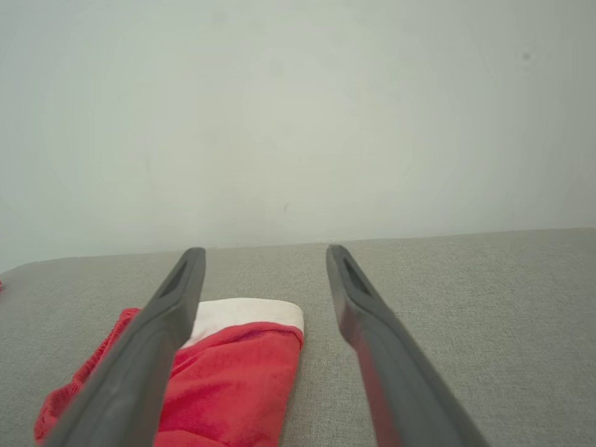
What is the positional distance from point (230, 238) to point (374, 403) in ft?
1.978

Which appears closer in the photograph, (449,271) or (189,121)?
(449,271)

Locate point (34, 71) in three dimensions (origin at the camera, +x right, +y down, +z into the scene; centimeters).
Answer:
(-53.5, -31.2, 58.2)

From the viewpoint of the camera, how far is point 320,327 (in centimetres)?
27.3

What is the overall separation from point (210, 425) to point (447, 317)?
21.2 centimetres

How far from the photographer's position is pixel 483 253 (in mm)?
361

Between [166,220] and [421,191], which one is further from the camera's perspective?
[166,220]

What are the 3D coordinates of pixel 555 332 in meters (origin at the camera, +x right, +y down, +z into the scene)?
(0.203, 0.086, 0.238)

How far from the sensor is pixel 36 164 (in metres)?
0.661

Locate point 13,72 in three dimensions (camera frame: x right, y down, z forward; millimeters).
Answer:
(-590, -316, 589)

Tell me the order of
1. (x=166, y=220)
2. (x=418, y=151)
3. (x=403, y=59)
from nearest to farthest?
(x=403, y=59) → (x=418, y=151) → (x=166, y=220)

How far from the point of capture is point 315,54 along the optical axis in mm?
501

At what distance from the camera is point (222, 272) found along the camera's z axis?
0.393 meters

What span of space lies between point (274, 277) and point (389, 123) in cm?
33.0

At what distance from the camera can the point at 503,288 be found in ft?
0.965

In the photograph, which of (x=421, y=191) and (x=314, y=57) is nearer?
(x=314, y=57)

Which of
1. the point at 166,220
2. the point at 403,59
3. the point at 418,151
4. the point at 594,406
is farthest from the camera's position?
the point at 166,220

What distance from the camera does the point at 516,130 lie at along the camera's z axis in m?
0.493

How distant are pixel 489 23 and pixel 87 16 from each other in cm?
66.1

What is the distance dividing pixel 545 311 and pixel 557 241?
161 millimetres

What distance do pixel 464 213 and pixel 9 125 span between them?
97.0cm

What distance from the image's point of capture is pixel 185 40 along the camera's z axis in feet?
1.713

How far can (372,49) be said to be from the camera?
0.487m
